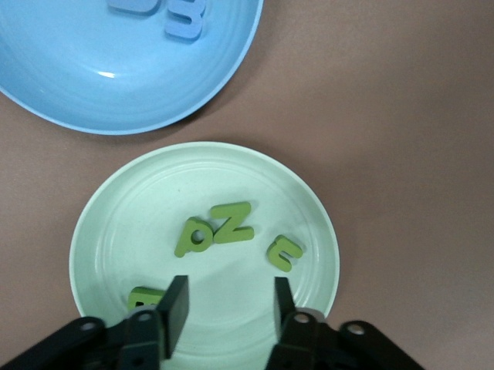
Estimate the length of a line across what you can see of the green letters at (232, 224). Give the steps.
Real span ≈ 3.0 cm
Edges: (229, 203), (235, 241)
Apparent span = √((235 − 229)² + (241 − 203)²) = 38 px
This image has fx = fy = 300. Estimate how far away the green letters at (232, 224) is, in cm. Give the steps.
Distance = focal length × real span / apparent span = 300 × 3.0 / 38 = 23.7 cm
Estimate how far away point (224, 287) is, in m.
0.246
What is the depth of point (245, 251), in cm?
24.0
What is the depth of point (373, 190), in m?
0.239
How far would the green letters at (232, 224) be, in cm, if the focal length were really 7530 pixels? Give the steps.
Distance = focal length × real span / apparent span = 7530 × 3.0 / 38 = 594.5 cm
